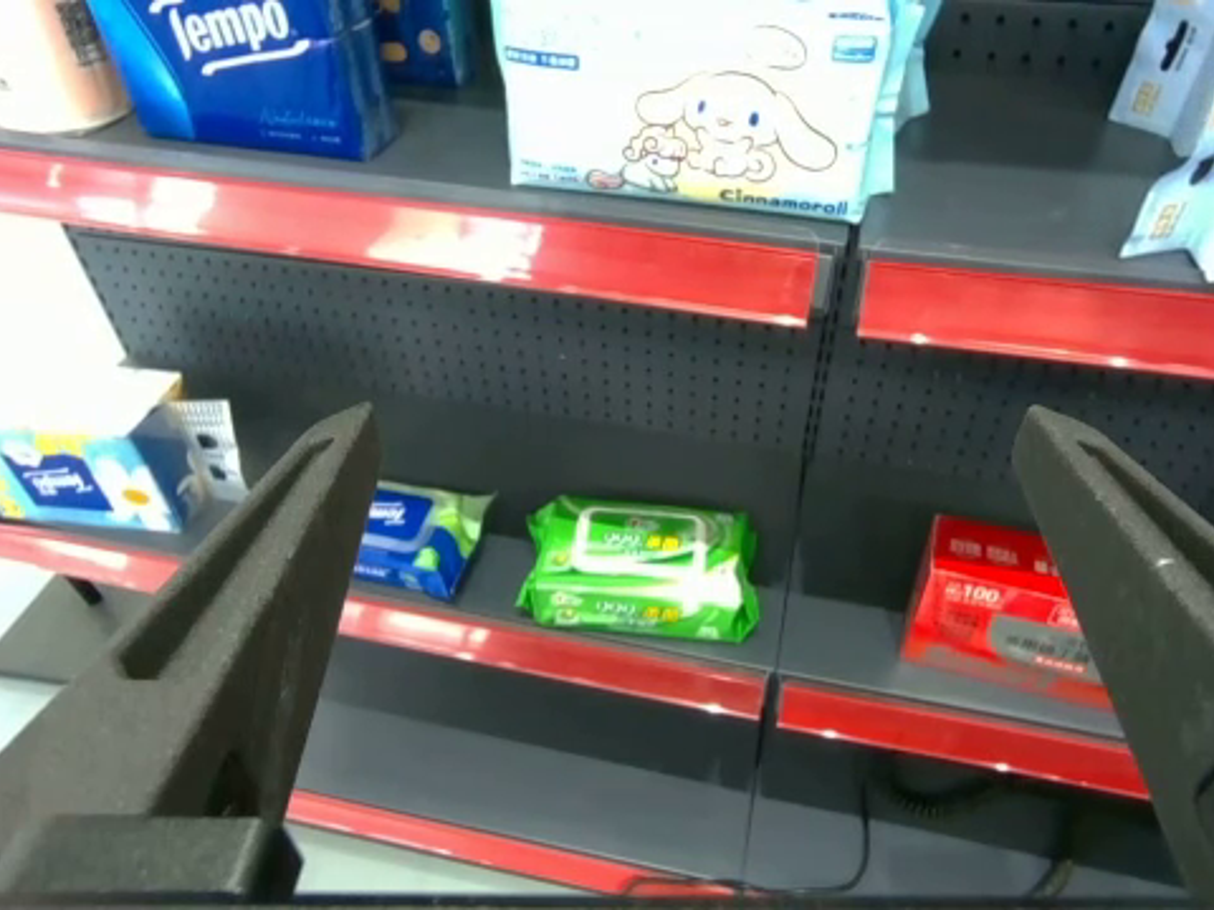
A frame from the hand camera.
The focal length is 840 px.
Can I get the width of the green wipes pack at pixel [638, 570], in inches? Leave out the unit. 4.3
